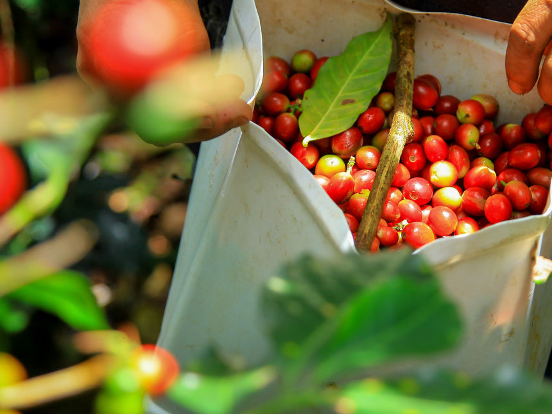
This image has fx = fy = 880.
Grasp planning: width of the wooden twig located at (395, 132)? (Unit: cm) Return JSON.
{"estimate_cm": 1.5}
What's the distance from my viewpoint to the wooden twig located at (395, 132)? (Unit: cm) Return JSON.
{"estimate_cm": 62.3}
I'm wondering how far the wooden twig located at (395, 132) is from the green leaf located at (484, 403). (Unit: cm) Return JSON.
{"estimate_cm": 31.2}
